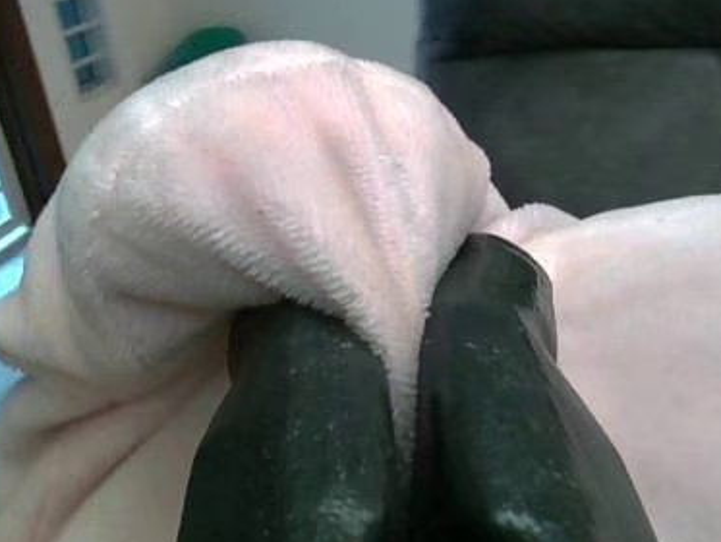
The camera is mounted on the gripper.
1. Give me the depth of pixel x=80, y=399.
approx. 10.8 cm
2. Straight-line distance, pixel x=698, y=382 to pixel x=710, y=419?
approx. 0.5 cm
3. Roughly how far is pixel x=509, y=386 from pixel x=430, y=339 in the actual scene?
approx. 0.9 cm
